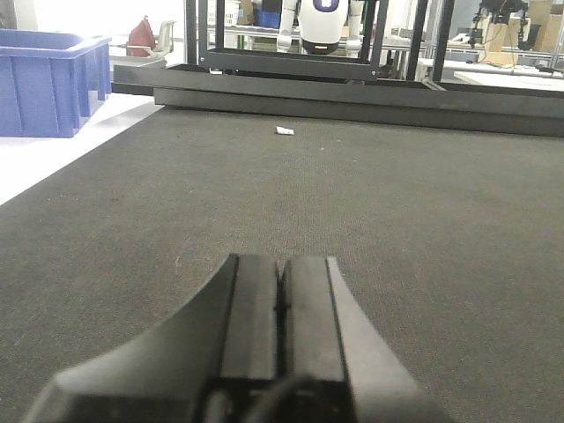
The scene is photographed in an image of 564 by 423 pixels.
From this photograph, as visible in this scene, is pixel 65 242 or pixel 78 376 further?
pixel 65 242

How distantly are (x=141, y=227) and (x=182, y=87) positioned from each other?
1.900 ft

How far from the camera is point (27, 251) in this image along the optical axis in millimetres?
401

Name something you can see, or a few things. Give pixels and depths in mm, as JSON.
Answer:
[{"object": "blue plastic bin", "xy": [54, 84], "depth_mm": 795}, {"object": "small white scrap", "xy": [284, 130], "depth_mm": 838}]

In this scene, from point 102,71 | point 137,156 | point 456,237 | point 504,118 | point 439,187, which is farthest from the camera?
point 102,71

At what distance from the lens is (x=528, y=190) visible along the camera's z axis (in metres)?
0.634

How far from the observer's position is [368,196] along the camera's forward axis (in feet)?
1.870

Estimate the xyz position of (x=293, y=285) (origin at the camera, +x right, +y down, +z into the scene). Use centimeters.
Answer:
(0.5, 2.1, 9.9)

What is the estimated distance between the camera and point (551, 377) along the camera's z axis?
293 millimetres

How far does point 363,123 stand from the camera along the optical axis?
944 millimetres

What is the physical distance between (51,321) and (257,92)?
2.371 feet

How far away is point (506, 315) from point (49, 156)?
0.700 metres

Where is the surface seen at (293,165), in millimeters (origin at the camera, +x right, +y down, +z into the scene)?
(35, -40, 672)

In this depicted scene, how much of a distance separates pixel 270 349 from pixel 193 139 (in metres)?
0.715

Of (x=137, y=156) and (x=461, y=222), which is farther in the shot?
(x=137, y=156)

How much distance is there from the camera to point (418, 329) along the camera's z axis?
32.9cm

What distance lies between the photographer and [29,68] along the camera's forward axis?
77.1 centimetres

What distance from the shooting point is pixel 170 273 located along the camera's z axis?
37.8cm
